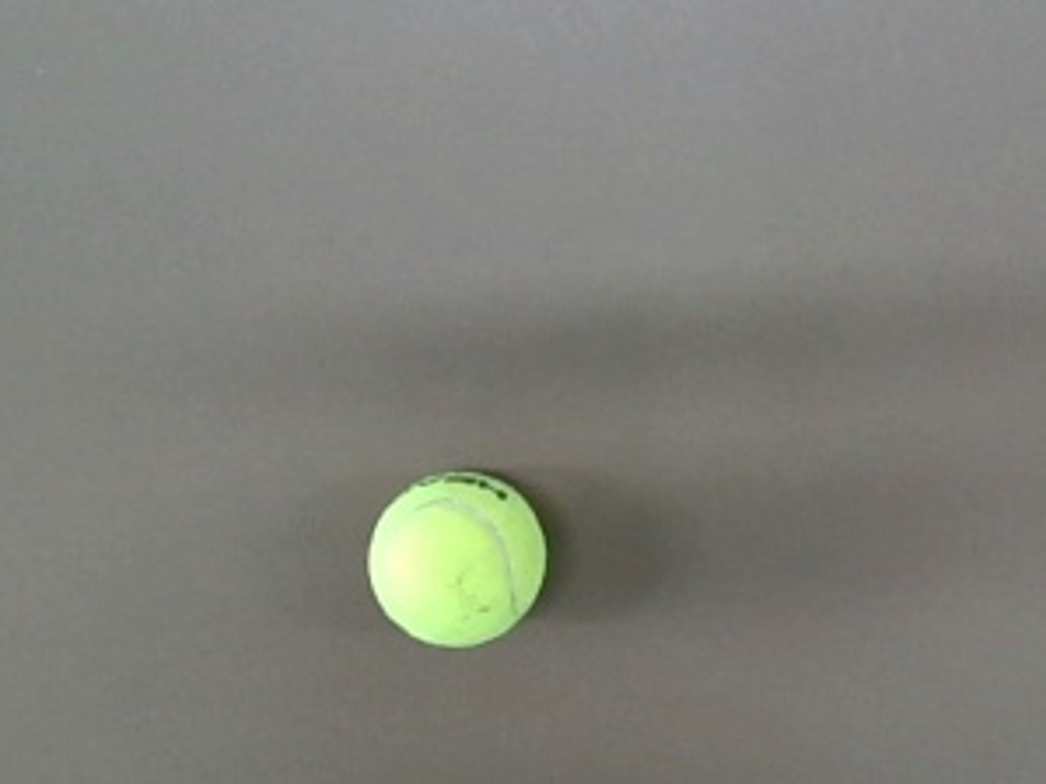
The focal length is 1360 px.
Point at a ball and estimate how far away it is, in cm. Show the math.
Position in the image: (453, 565)
Edges: (365, 560), (547, 560)
Apparent size = 547 − 365 = 182 px
Actual size ≈ 6.6 cm
Distance from the camera = focal length × actual size / apparent size = 1360 × 6.6 / 182 = 49.3 cm
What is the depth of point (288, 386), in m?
0.534
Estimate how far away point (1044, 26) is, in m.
0.507
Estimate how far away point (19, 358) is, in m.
0.530
